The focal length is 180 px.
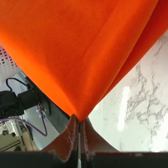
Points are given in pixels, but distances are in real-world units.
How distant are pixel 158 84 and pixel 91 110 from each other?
0.12 m

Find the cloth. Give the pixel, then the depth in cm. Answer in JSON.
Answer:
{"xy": [74, 43], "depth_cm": 14.8}

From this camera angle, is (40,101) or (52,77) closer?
(52,77)

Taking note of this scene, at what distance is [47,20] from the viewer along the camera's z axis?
176 mm

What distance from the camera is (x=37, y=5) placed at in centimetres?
19.5

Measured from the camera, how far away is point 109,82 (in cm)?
12.5

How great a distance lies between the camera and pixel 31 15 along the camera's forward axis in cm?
19.1

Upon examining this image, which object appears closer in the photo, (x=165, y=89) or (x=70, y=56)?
(x=70, y=56)

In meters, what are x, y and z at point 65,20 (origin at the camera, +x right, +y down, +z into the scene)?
(-0.017, -0.058, 0.165)

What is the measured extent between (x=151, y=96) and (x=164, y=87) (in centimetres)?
2.4

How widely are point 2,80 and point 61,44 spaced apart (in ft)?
1.71

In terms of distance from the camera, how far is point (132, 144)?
0.920 feet

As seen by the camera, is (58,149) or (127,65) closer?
(58,149)

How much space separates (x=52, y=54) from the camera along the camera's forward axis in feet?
0.49

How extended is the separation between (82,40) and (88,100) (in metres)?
0.05

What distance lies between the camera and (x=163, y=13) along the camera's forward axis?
144mm

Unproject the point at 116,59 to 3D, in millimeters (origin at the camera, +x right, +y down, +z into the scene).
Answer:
(23, -17, 125)

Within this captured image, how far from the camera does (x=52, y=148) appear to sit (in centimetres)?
7.7
